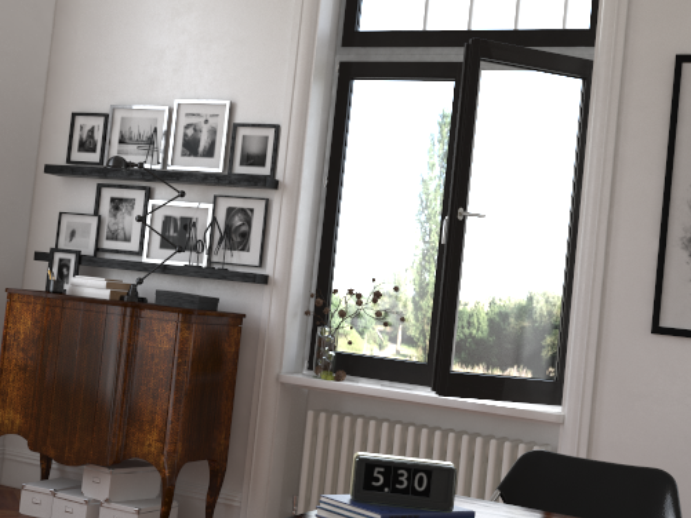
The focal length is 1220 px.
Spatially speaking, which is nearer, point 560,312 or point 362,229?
point 560,312

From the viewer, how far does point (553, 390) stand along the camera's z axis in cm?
618

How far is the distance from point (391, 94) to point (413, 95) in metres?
0.13

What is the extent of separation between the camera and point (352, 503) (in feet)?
10.7

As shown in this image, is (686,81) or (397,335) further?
(397,335)

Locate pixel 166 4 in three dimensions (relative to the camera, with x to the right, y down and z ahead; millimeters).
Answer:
(-1056, -1500, 7111)

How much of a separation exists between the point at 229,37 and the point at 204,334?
1.76 meters

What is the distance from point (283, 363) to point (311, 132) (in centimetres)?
127

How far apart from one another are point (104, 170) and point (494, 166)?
7.63ft

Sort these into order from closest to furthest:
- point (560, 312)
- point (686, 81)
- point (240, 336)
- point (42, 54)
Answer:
point (686, 81), point (560, 312), point (240, 336), point (42, 54)

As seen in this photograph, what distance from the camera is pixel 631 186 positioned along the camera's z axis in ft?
19.4

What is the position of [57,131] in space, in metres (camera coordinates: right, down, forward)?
(-1.77, -0.78, 7.38)

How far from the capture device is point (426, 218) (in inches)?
261

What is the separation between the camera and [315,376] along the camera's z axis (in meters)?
6.60

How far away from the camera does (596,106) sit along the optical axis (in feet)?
19.7

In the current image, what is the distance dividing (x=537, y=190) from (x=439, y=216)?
0.65 metres

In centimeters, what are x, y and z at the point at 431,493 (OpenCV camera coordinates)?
(22, 62, 328)

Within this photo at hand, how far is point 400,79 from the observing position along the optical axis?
6.76 m

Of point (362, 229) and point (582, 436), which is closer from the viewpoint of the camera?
point (582, 436)

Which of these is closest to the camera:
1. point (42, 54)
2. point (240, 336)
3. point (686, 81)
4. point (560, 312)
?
point (686, 81)

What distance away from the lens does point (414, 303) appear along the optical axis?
21.8ft

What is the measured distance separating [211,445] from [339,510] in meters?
3.28

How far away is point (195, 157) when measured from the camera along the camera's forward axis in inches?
272
